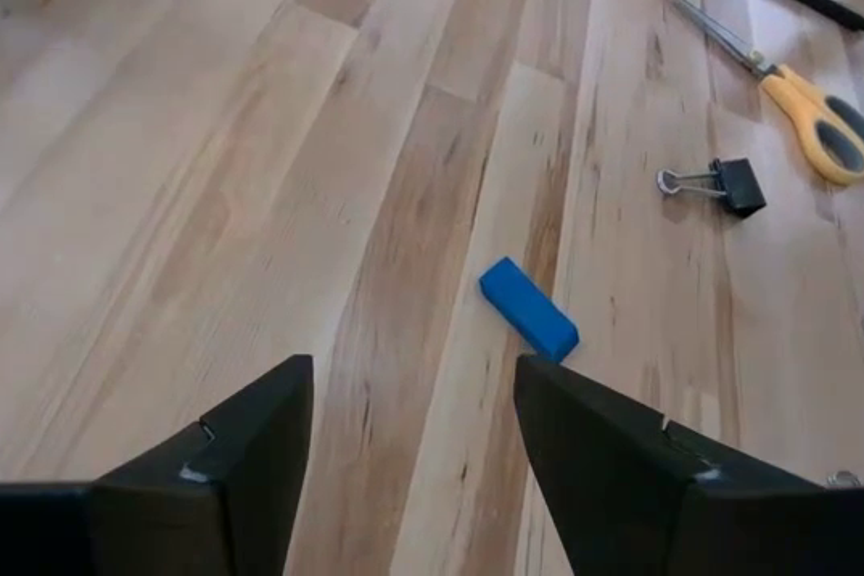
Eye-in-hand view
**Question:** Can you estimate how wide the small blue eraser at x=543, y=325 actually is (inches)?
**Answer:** 0.8 inches

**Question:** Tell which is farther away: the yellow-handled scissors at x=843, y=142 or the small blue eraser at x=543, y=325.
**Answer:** The yellow-handled scissors

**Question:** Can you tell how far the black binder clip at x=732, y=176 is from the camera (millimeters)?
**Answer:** 297 millimeters

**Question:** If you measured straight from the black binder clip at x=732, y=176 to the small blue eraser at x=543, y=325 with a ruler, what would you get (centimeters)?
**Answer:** 16.8 centimeters

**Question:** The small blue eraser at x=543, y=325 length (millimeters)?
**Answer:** 51 millimeters

